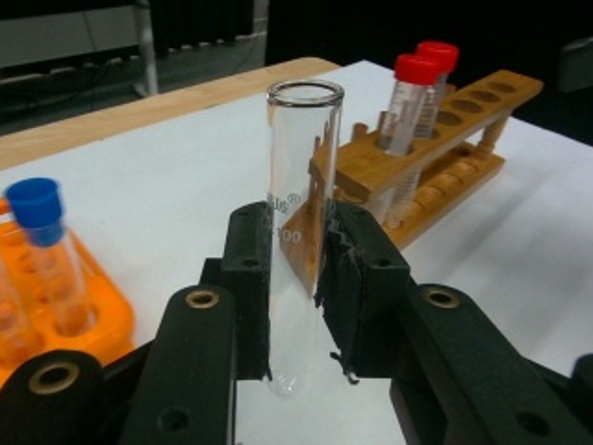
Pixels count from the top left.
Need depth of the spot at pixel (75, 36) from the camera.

1.483 m

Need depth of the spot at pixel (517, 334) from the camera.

0.251 m

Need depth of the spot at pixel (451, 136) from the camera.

0.248 m

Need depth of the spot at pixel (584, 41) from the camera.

0.232 m

